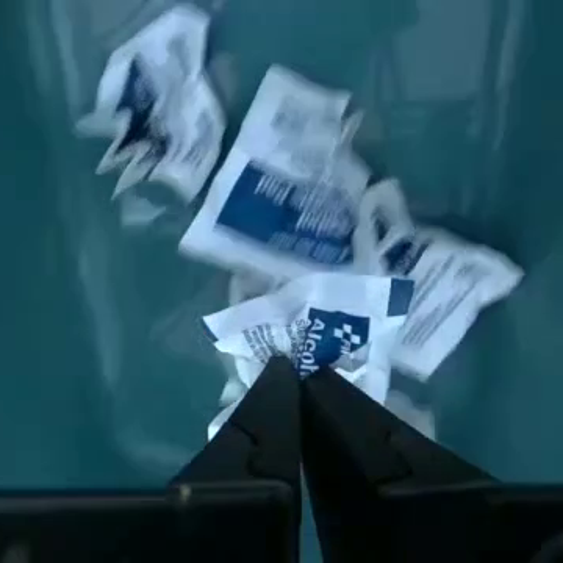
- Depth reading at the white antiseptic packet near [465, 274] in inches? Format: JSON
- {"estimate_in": 5}
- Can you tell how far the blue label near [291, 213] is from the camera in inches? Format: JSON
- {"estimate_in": 5}
